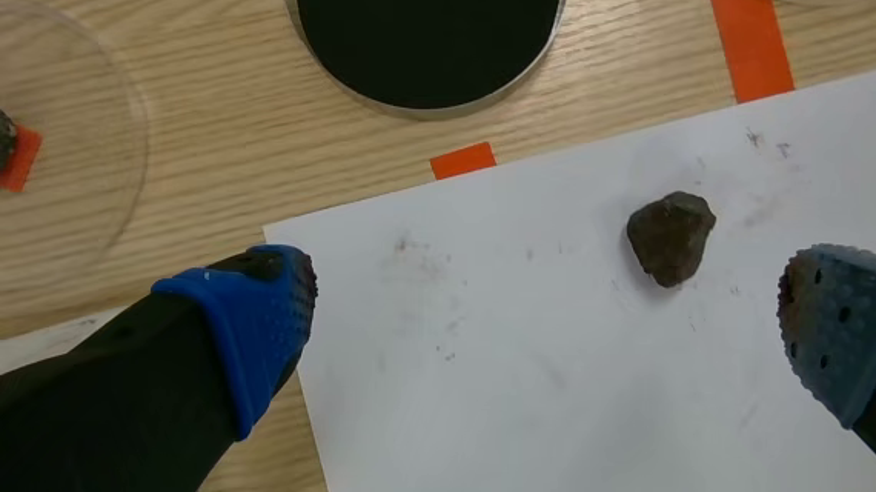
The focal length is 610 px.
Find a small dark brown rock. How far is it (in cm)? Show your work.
Pixel: (670, 228)
Edges: (639, 259), (711, 215)
Size in the image = sqrt((711 - 639)^2 + (259 - 215)^2) = 84 px
Real size: about 2.5 cm
Distance = focal length * real size / size in the image = 610 * 2.5 / 84 = 18.2 cm
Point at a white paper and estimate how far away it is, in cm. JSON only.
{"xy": [569, 446], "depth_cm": 19.5}
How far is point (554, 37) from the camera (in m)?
0.196
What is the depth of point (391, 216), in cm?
19.5
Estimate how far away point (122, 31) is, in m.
0.194
